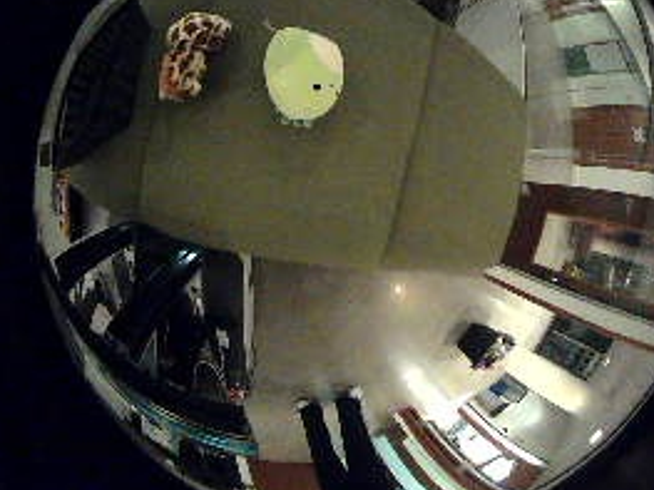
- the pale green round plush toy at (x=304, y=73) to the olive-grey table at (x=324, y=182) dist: 193 millimeters.
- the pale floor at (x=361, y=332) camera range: 1154 millimeters.
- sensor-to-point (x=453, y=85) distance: 281 millimeters.
